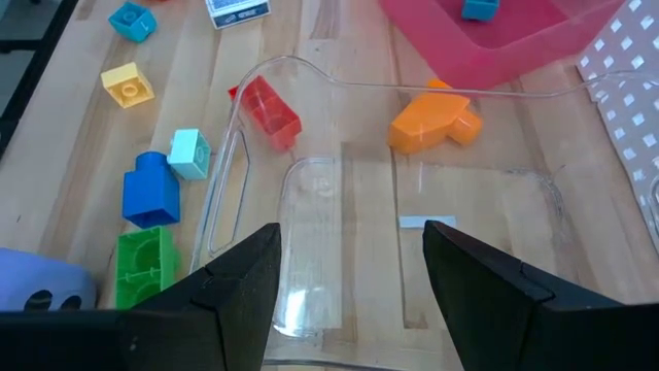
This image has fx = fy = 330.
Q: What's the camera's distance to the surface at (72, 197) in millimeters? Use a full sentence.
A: In this image, the depth of the surface at (72, 197) is roughly 290 millimeters.
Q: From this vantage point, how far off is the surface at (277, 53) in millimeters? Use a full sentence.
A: From the lens, the surface at (277, 53) is about 354 millimeters away.
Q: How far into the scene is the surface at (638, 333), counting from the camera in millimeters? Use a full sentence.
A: The camera sees the surface at (638, 333) at a depth of 41 millimeters.
